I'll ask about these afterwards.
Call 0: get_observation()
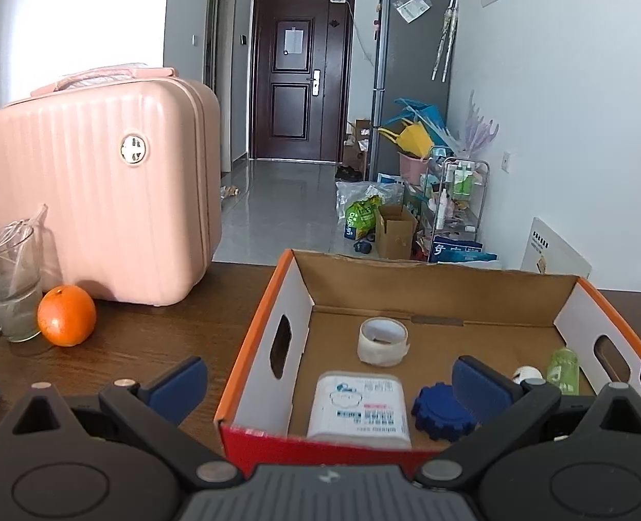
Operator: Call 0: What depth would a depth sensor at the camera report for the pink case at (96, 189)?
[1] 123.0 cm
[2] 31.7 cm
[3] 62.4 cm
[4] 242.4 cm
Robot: 2
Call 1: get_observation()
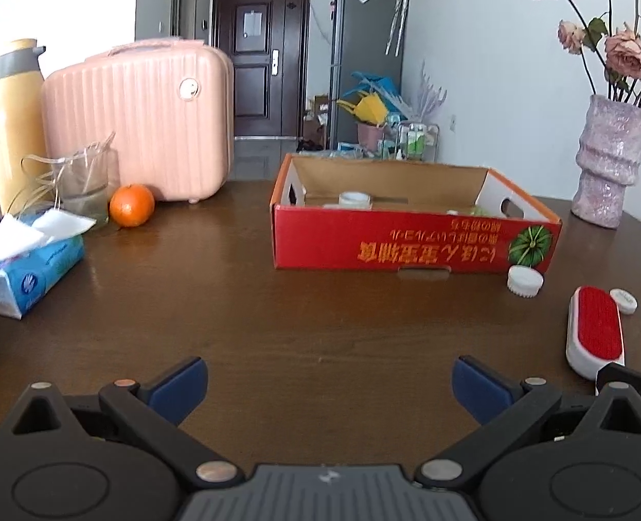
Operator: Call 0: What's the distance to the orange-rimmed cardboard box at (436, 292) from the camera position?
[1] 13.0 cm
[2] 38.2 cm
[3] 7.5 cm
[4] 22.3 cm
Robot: 2
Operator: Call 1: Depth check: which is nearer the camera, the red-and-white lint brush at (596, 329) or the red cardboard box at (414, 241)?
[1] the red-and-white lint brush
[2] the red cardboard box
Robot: 1
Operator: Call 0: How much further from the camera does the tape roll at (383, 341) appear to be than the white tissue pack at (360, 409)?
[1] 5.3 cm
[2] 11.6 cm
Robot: 2
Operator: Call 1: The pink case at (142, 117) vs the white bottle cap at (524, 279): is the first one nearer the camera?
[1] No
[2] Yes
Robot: 1
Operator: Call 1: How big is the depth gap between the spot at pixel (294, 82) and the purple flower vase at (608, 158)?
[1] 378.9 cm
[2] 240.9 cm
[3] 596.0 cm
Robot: 1
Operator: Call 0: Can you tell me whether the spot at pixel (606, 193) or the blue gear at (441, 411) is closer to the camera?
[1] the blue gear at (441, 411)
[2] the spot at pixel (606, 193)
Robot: 1
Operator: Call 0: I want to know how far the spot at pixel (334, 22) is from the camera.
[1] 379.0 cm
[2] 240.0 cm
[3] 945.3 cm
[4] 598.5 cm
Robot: 1
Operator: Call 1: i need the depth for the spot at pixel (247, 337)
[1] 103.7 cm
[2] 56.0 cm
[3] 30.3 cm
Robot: 3
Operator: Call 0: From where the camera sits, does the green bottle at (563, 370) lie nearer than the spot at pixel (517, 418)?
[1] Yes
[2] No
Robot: 2
